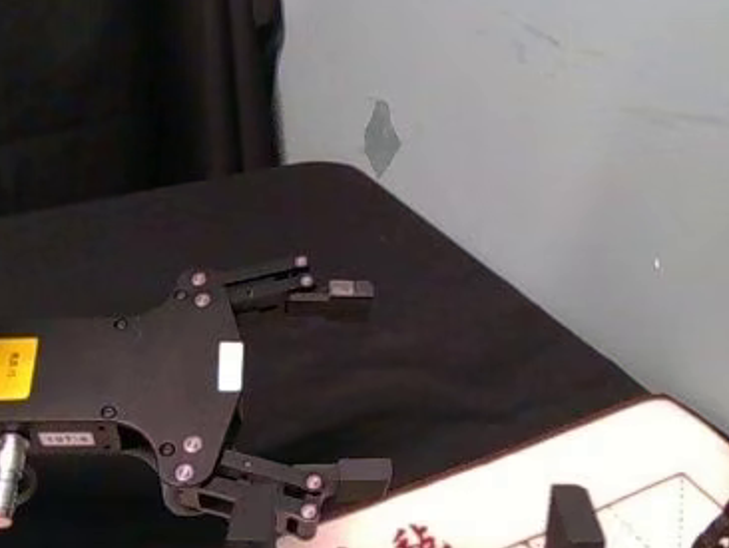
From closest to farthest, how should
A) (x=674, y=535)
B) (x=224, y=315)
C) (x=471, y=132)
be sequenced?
(x=224, y=315), (x=674, y=535), (x=471, y=132)

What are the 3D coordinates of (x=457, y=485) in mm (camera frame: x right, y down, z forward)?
(48, 109, 404)

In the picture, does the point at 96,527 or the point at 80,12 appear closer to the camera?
the point at 96,527

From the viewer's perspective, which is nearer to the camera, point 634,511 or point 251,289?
point 251,289

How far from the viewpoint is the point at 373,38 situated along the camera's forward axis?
0.695 metres

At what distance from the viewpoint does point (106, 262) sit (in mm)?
613

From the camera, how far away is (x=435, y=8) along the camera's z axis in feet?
1.976

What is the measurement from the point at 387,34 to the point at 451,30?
0.319 ft

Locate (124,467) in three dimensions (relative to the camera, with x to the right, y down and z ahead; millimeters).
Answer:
(-127, 103, 418)

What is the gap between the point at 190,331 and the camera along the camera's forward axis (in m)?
0.285

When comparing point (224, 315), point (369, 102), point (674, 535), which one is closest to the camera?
point (224, 315)

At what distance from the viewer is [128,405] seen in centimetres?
26.6

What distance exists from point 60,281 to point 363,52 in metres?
0.335

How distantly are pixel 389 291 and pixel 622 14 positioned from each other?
9.56 inches

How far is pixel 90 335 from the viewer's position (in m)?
0.280

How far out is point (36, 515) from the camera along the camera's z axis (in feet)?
1.281

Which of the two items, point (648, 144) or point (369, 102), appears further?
point (369, 102)

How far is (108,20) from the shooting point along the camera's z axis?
2.788ft

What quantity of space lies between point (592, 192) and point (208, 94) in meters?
0.516

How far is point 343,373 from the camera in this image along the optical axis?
19.19 inches

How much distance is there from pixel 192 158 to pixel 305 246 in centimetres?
35.0

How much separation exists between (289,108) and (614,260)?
520mm

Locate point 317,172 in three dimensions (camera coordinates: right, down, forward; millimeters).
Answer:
(-45, -99, 764)
